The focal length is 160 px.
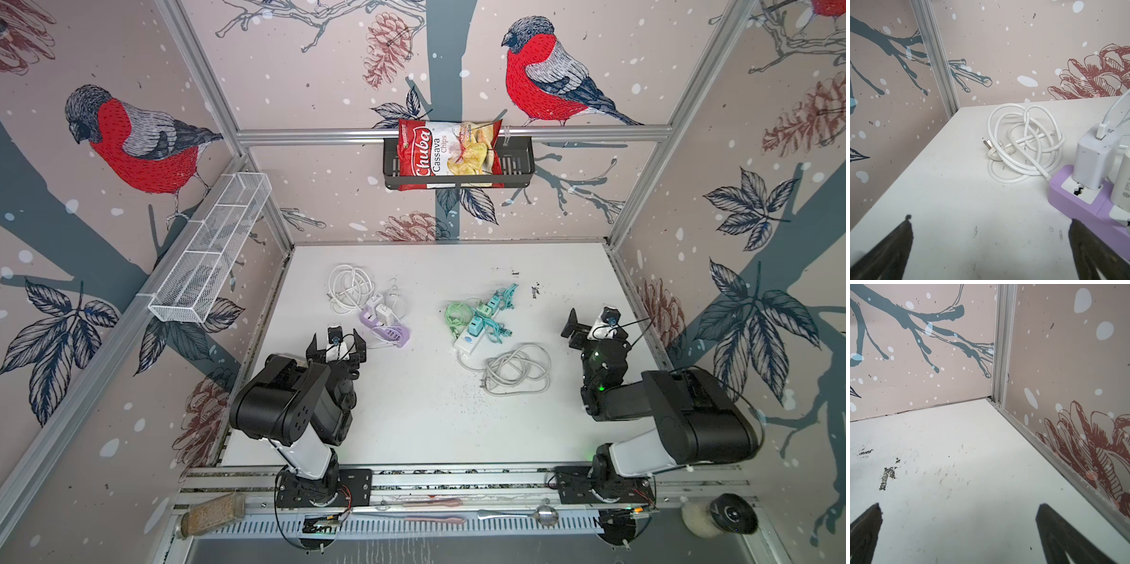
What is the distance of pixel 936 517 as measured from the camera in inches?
8.08

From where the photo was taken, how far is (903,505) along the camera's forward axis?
21.0 centimetres

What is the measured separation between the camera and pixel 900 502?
0.214m

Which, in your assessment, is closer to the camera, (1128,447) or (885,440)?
(1128,447)

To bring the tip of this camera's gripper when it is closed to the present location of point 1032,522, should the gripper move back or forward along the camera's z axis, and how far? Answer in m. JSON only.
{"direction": "forward", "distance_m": 0.127}

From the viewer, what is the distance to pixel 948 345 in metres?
0.441

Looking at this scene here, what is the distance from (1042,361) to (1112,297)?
0.482 ft

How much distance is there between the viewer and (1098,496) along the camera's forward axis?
321 mm

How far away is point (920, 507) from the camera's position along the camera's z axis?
213 millimetres

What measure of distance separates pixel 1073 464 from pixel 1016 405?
0.215 metres

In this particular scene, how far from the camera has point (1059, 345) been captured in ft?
1.100

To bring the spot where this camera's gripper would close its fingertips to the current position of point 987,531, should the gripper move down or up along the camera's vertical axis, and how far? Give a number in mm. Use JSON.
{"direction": "down", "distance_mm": 77}

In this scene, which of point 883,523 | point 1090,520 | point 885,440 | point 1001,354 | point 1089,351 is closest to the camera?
point 883,523

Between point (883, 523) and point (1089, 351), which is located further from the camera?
point (1089, 351)

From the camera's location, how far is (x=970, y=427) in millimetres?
386

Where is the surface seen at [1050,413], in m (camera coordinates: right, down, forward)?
(0.132, -0.022, 0.394)

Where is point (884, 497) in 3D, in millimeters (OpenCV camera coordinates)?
(-162, 106, 216)

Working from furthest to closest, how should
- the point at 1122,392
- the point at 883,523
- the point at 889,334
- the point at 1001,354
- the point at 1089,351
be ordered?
the point at 1001,354 → the point at 889,334 → the point at 1089,351 → the point at 1122,392 → the point at 883,523

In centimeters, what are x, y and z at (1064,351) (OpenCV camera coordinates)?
(13.6, -12.8, 32.9)

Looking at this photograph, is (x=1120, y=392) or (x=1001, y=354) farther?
(x=1001, y=354)

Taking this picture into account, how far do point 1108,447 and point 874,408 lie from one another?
0.555 meters

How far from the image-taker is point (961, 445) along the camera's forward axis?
1.083 ft

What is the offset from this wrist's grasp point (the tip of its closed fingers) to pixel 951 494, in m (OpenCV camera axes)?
(-0.043, 0.052, 0.142)

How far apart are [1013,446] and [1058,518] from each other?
25.2 centimetres

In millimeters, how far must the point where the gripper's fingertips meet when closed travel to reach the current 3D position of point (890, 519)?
170

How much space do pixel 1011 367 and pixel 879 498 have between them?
1.469 ft

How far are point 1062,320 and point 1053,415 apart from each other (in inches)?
6.88
